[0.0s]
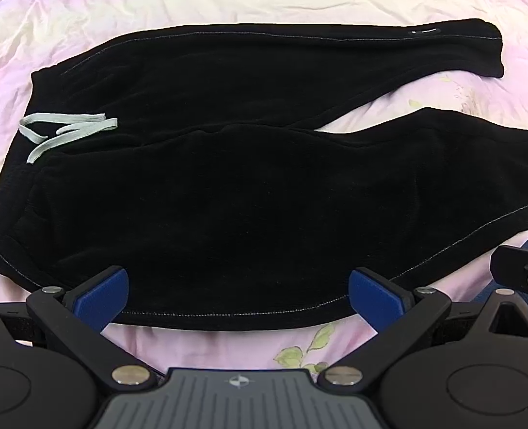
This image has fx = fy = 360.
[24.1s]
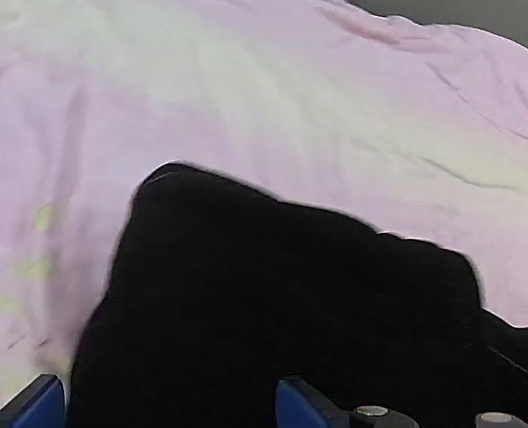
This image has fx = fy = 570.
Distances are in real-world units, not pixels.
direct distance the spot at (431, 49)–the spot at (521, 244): 44cm
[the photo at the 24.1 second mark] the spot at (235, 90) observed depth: 50cm
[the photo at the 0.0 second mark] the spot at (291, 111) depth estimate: 55cm
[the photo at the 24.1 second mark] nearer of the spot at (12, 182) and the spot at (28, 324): The spot at (28, 324)
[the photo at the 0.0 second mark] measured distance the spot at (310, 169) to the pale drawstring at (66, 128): 35cm
